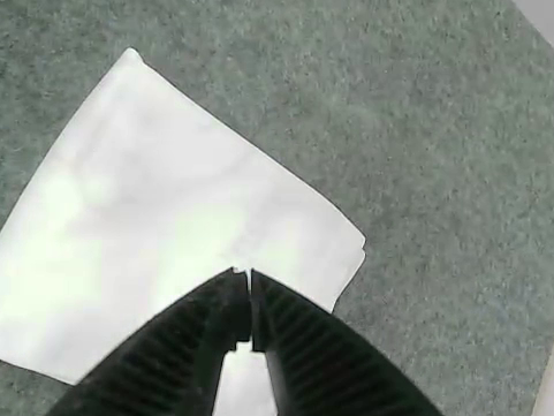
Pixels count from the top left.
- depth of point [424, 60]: 36.5 cm
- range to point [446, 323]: 37.9 cm
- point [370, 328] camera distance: 34.7 cm
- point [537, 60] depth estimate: 42.5 cm
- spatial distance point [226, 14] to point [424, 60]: 15.1 cm
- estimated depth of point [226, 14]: 28.9 cm
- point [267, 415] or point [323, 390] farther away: point [267, 415]
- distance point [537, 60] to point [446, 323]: 22.9 cm
